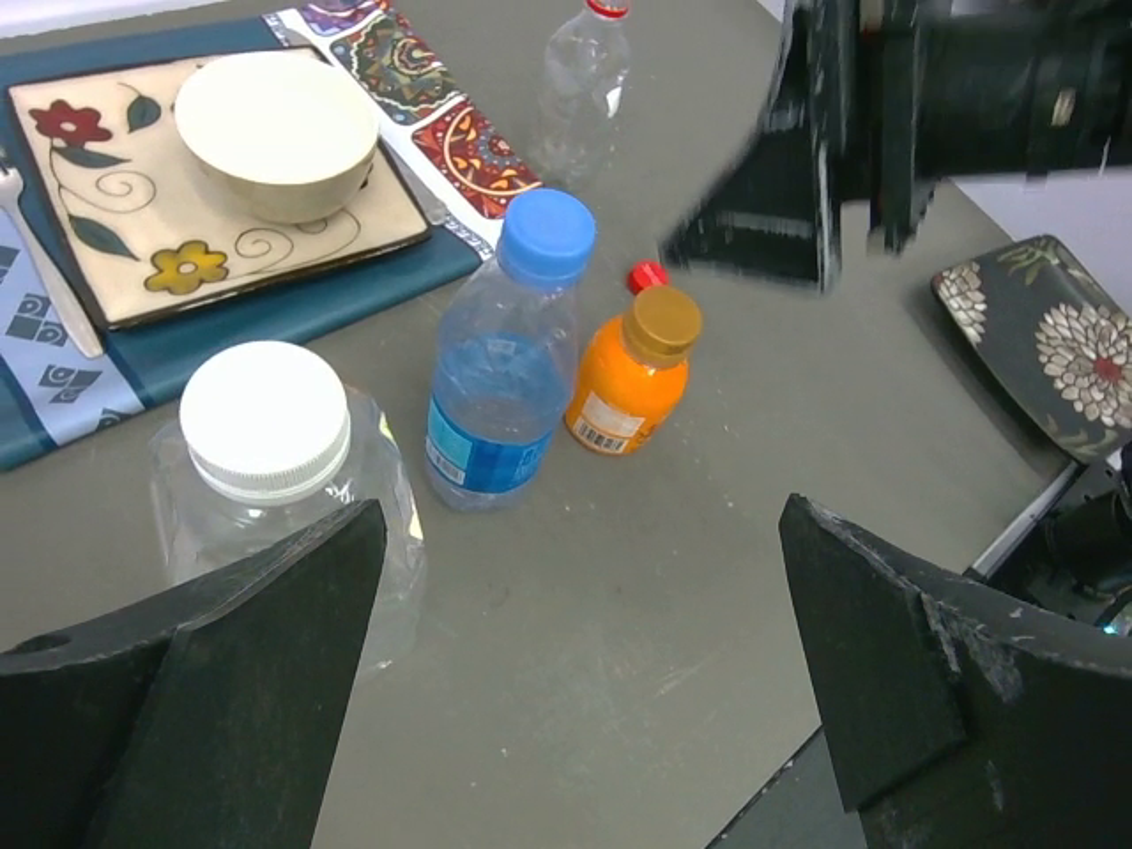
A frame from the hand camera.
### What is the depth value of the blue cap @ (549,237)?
About 23.3cm.

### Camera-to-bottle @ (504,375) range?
About 28.2cm.

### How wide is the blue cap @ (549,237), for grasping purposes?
About 3.1cm.

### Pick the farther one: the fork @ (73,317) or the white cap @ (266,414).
The fork.

